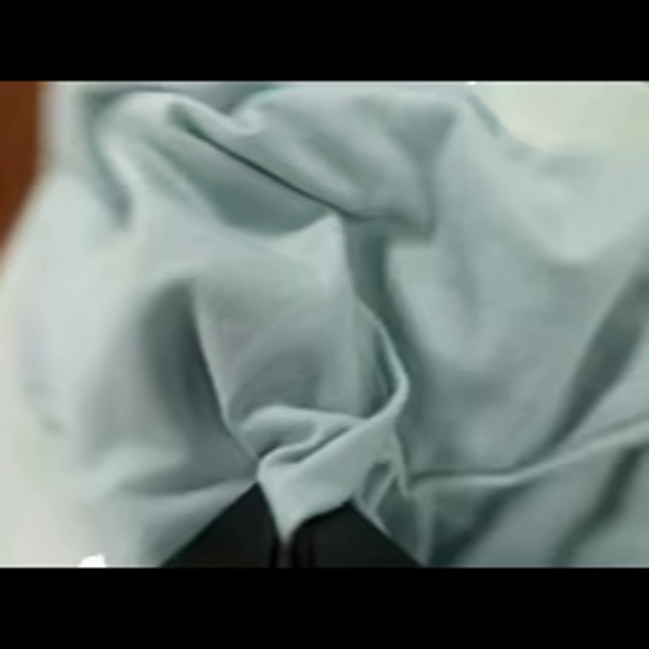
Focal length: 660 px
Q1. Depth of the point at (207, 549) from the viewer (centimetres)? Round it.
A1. 14

